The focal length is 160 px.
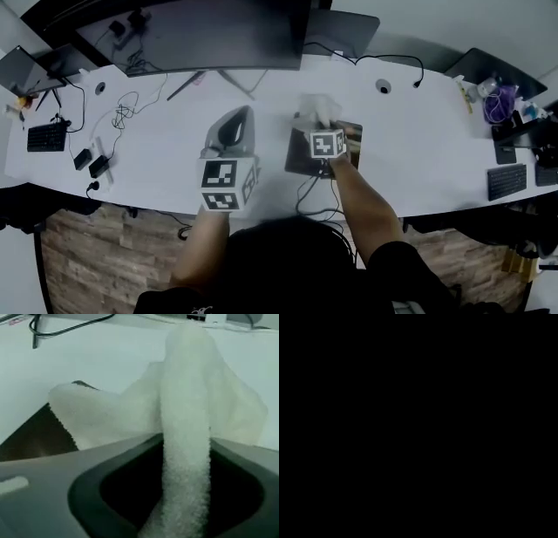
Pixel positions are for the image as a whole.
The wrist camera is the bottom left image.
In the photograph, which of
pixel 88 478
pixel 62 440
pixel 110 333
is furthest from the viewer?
pixel 110 333

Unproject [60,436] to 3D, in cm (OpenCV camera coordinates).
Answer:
(-6.4, 1.1, 14.0)

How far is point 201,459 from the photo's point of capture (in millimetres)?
91

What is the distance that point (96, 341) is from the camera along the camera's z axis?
23.4 centimetres

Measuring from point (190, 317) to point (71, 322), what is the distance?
245mm

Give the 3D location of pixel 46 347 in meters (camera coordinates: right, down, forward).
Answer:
(-0.156, -0.109, 0.238)

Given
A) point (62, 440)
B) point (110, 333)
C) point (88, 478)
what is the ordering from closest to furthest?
1. point (88, 478)
2. point (62, 440)
3. point (110, 333)

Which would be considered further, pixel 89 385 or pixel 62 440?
pixel 89 385

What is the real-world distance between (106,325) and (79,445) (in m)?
0.23

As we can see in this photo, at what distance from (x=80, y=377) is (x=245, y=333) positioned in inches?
10.88

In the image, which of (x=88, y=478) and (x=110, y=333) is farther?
(x=110, y=333)

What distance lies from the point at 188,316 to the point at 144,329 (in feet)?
0.30

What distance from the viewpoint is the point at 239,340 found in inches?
7.92

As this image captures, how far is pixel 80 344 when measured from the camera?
233mm

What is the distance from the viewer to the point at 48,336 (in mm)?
260

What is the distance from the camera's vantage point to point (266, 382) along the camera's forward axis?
0.484 ft

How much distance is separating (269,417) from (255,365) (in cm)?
8.6

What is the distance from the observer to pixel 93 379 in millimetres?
183

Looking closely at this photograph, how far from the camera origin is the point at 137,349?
0.692 ft

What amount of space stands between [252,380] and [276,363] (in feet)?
0.21

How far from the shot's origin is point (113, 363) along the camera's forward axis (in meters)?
0.20

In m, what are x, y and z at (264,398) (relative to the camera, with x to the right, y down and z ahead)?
(0.126, -0.019, 0.137)
